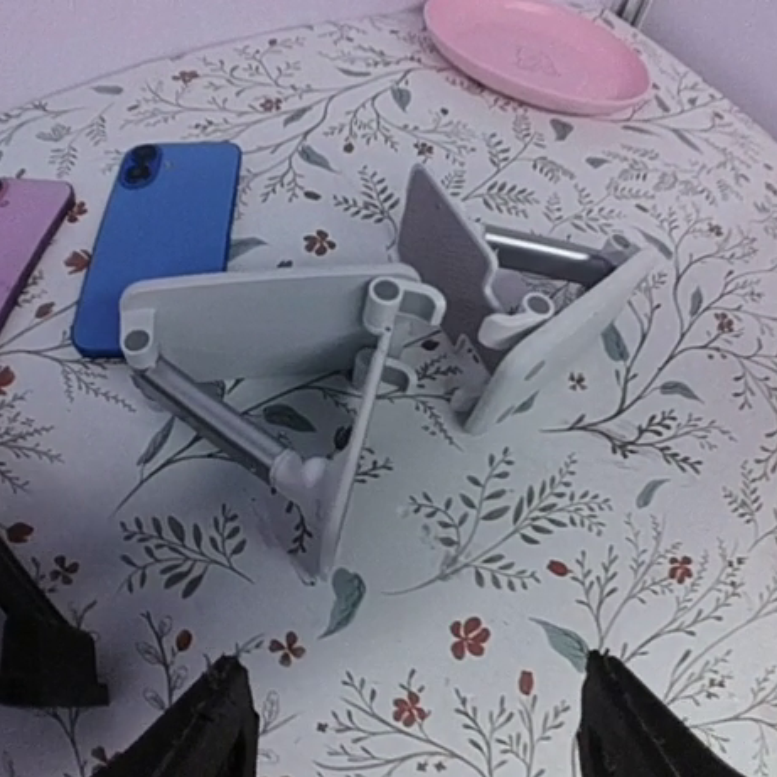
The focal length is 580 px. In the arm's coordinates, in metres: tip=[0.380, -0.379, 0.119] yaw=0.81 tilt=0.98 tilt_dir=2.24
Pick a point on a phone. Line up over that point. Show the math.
Phone: at (164, 228)
Where the gripper would land: (356, 691)
Error right in the picture ≈ -0.110 m
Error up in the picture ≈ 0.205 m
Picture right, in the arm's axes = (cos(yaw), sin(yaw)) = (cos(0.81), sin(0.81)) = (0.689, 0.724)
Picture up, in the arm's axes = (-sin(yaw), cos(yaw)) = (-0.724, 0.689)
Move = error right × picture right + error up × picture up = -0.110 × (0.689, 0.724) + 0.205 × (-0.724, 0.689) = (-0.224, 0.062) m
New position = tip + move = (0.380, -0.379) + (-0.224, 0.062) = (0.156, -0.317) m
Distance to move = √((-0.224)² + 0.062²) = 0.232 m
Lined up before the move (within 0.02 m)? 0.232 ≥ 0.02, so no
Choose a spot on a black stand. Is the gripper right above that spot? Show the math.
Black stand: at (48, 658)
Where the gripper would land: (356, 691)
Error right in the picture ≈ -0.094 m
Error up in the picture ≈ -0.001 m
Picture right, in the arm's axes = (cos(yaw), sin(yaw)) = (cos(0.81), sin(0.81)) = (0.689, 0.724)
Picture up, in the arm's axes = (-sin(yaw), cos(yaw)) = (-0.724, 0.689)
Move = error right × picture right + error up × picture up = -0.094 × (0.689, 0.724) + (-0.001) × (-0.724, 0.689) = (-0.064, -0.069) m
New position = tip + move = (0.380, -0.379) + (-0.064, -0.069) = (0.316, -0.448) m
Distance to move = √((-0.064)² + (-0.069)²) = 0.094 m
Lined up (within 0.02 m)? 0.094 ≥ 0.02, so no
